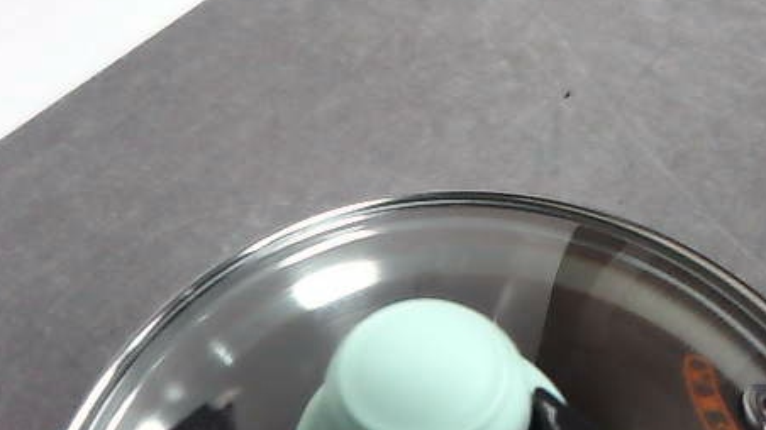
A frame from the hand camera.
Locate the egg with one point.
I can't see the egg here.

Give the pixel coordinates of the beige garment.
I can't see the beige garment here.

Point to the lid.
(639, 336)

